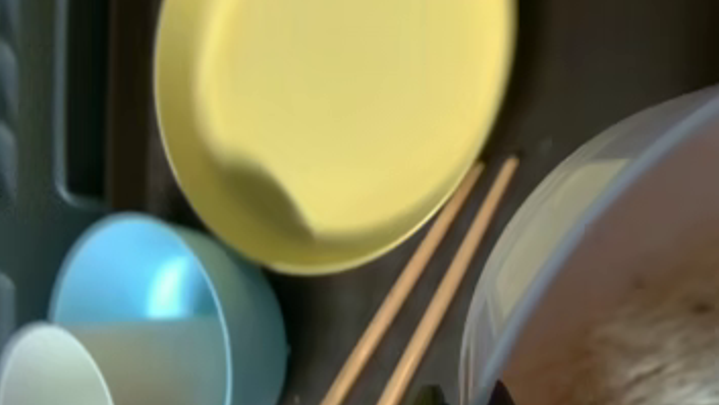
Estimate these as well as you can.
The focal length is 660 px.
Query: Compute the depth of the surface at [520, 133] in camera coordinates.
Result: Approximately 24.0 cm.
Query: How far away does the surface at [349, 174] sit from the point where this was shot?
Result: 28.3 cm from the camera.
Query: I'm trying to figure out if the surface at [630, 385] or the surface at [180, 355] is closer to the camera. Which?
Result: The surface at [630, 385], by the look of it.
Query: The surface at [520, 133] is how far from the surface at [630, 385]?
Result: 13.5 cm or so.
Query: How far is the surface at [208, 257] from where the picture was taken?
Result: I'd estimate 28.4 cm.
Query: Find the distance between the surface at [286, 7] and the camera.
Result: Roughly 30.0 cm.
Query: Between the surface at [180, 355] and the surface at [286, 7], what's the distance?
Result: I'd say 15.4 cm.
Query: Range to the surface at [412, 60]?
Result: 26.4 cm from the camera.
